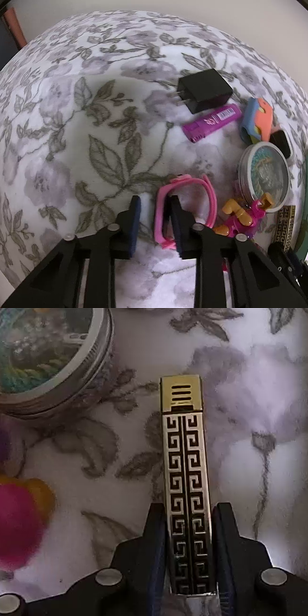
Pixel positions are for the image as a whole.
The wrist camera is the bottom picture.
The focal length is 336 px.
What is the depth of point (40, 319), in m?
0.137
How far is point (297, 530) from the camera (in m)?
0.120
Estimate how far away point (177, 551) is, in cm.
10.5
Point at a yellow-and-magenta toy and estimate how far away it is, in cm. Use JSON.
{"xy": [2, 522], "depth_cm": 10.1}
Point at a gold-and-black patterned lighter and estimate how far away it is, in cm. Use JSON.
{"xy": [185, 446], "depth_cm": 11.6}
